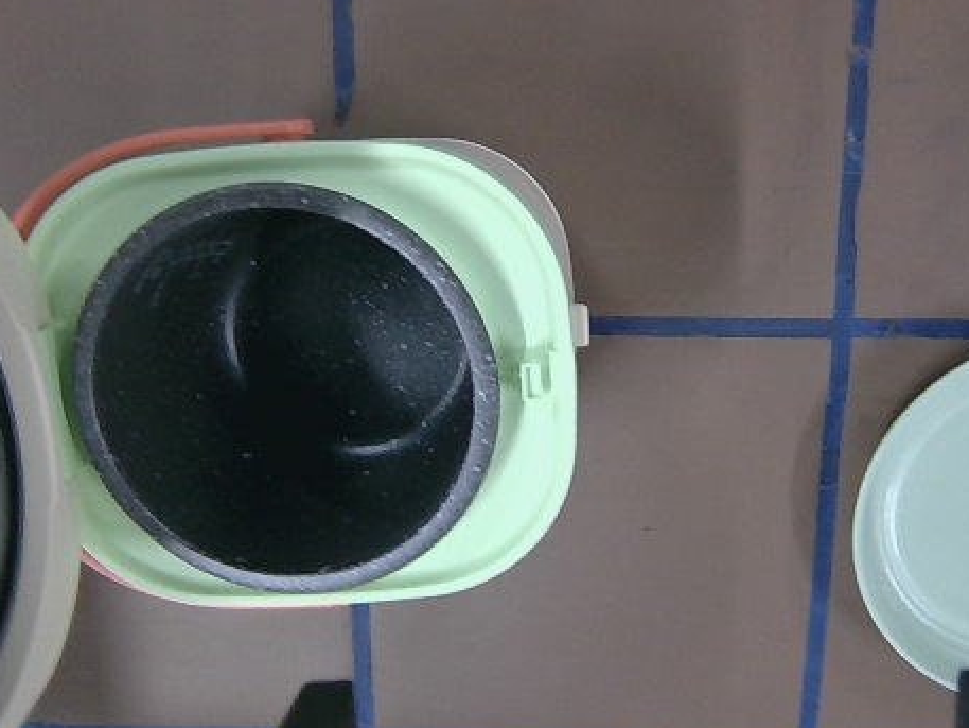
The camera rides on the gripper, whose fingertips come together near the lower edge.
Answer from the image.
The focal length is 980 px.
**Question:** Should the hand be moved left or right to match up with the pot at (276,385)?
**Answer:** left

**Question:** Tool tip moves 10cm along its heading. Still short of the pot at (276,385) afterwards? Reply YES or NO.
**Answer:** YES

**Question:** How far is the pot at (276,385) from the tool's pointing line, up or down, in the wrist camera image? Give it in cm.
**Answer:** up: 1.4

